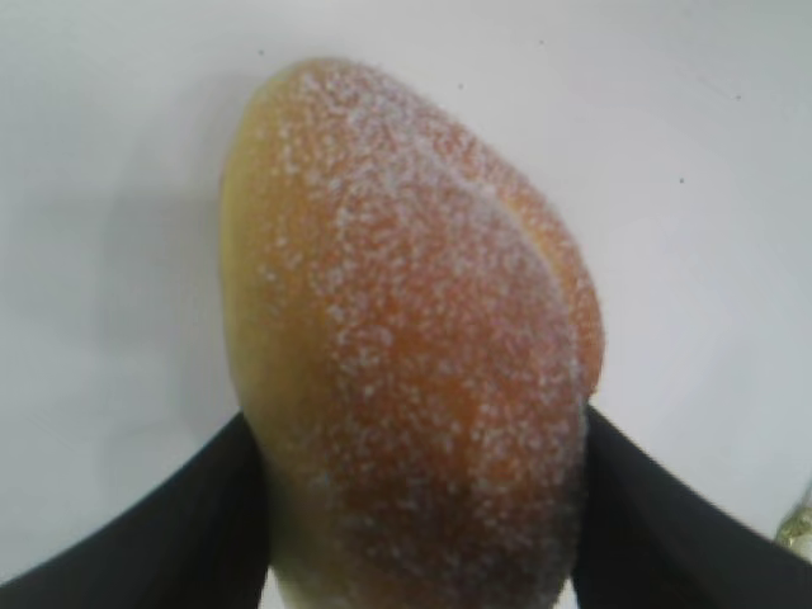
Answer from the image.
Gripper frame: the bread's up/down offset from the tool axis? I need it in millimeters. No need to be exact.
Up 37 millimetres.
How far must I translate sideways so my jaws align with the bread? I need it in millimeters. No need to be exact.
Left 1 millimetre.
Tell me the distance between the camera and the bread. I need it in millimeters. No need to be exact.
81 millimetres.
